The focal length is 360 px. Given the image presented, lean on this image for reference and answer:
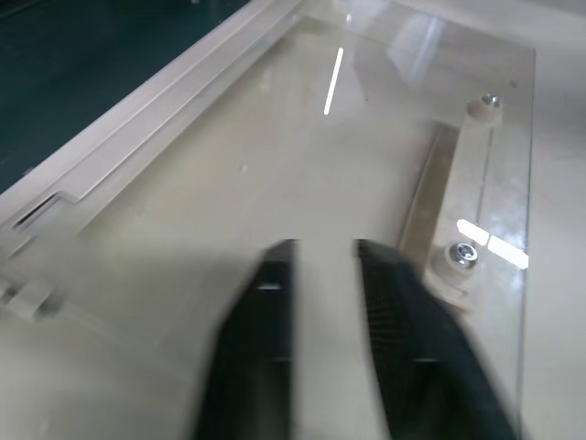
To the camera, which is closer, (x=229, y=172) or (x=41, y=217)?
(x=41, y=217)

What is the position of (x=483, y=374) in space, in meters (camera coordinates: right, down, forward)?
(0.034, 0.027, 0.064)

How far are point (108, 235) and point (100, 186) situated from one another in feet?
0.06

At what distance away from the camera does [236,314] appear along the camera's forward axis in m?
0.07

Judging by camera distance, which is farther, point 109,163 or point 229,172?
point 229,172

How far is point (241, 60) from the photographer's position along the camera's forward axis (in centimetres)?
19.8

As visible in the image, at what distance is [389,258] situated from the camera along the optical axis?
0.09 meters

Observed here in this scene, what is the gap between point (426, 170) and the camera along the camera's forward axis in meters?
0.19

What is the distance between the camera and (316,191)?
0.18 meters

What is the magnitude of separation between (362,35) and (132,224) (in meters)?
0.22

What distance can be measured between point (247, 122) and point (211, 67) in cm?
3.2

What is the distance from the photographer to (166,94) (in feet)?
0.54

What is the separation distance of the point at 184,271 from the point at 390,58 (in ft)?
0.70

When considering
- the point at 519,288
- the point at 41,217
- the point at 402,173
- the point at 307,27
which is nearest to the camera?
the point at 41,217

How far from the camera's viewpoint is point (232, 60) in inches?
7.52

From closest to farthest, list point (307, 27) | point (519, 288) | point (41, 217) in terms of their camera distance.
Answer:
point (41, 217) → point (519, 288) → point (307, 27)

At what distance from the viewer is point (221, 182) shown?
170mm

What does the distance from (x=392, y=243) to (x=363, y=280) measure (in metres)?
0.08

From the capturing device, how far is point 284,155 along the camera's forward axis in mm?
187

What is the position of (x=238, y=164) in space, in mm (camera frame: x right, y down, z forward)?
(-26, -28, 178)

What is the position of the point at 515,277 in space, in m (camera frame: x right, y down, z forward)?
(0.098, 0.024, 0.156)

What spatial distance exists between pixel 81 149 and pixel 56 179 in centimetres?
1.5
